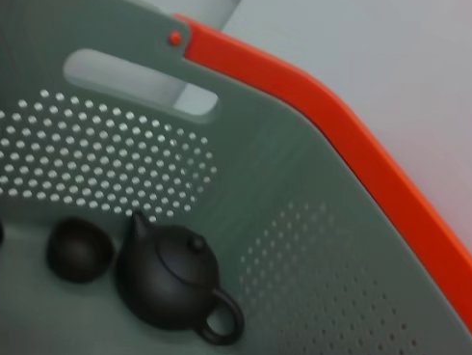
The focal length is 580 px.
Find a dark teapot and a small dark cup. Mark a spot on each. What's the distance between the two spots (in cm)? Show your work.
Dark teapot: at (173, 282), depth ≈ 40.6 cm
Small dark cup: at (78, 251), depth ≈ 41.7 cm
Difference across the image ≈ 7.1 cm
Depth difference = 41.7 - 40.6 = 1.1 cm
Straight-line distance = sqrt(difference across the image^2 + depth difference^2) = sqrt(7.1^2 + 1.1^2) = 7.2 cm
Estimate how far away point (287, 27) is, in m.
0.572
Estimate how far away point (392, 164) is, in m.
0.363
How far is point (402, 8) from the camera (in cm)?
46.6
